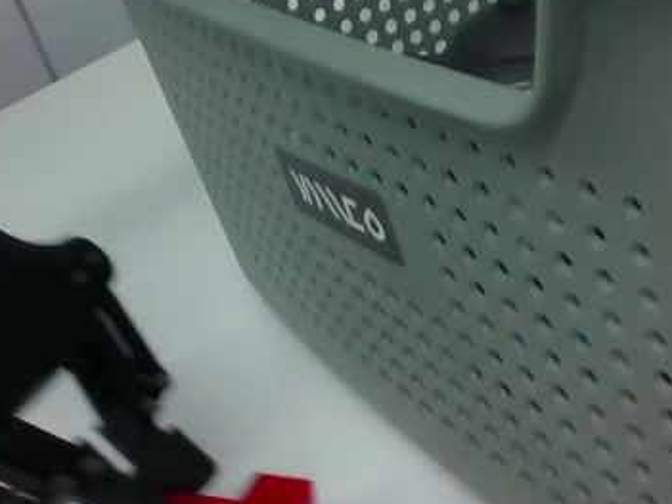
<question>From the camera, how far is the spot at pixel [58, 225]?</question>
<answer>557 mm.</answer>
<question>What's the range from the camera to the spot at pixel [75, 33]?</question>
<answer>835 mm.</answer>
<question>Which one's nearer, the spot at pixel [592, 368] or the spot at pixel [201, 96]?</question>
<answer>The spot at pixel [592, 368].</answer>
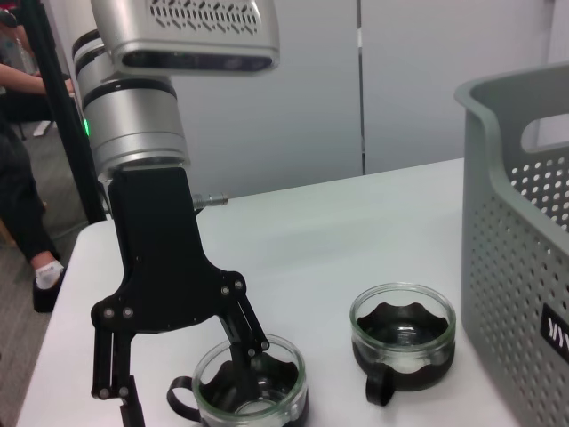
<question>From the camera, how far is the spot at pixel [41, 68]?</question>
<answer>935 mm.</answer>
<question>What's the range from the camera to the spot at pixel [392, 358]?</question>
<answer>373 mm.</answer>
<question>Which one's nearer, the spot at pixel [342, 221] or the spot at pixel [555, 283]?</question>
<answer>The spot at pixel [555, 283].</answer>
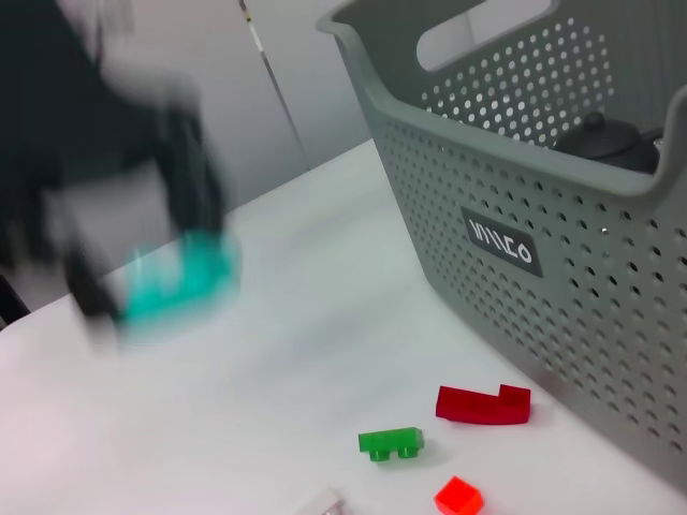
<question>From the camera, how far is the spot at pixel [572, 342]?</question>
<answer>283 mm.</answer>
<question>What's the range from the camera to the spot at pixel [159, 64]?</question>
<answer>739 mm.</answer>
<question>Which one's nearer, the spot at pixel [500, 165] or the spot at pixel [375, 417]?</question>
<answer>The spot at pixel [500, 165].</answer>
